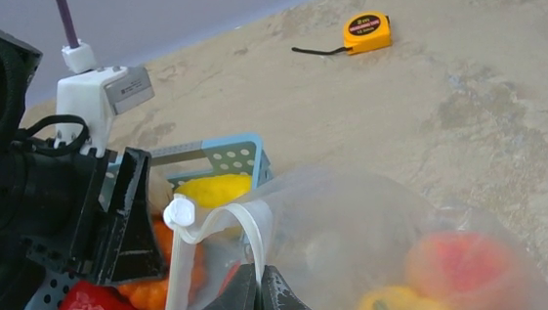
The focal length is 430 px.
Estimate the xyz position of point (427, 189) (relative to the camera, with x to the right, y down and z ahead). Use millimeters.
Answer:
(139, 31, 387)

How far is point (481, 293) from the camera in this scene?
0.294 meters

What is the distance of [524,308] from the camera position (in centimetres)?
28.8

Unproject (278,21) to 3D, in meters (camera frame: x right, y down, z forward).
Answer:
(0.007, -0.203, 0.650)

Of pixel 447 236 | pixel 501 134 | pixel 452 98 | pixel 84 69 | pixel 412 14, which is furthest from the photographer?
pixel 412 14

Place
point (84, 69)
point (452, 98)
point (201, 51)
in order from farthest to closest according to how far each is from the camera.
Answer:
point (201, 51)
point (452, 98)
point (84, 69)

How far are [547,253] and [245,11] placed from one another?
536mm

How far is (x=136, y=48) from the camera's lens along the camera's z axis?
0.728 metres

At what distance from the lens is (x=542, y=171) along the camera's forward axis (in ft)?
1.178

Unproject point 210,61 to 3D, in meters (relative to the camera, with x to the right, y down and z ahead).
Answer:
(-0.097, -0.142, 0.648)

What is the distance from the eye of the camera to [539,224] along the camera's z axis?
33.4 centimetres

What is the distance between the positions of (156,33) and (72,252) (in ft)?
1.674

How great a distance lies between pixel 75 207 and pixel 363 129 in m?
0.295

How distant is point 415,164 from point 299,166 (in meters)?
0.119

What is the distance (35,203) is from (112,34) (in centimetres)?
51.5

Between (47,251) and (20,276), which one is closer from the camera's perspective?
(47,251)

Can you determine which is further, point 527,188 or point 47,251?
point 527,188

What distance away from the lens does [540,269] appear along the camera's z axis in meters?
0.313

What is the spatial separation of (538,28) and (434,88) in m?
0.127

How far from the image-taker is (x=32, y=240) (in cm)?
29.4

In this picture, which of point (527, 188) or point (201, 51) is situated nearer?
point (527, 188)

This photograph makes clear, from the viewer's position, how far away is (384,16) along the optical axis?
20.96 inches

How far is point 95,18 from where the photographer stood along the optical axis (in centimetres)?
68.4
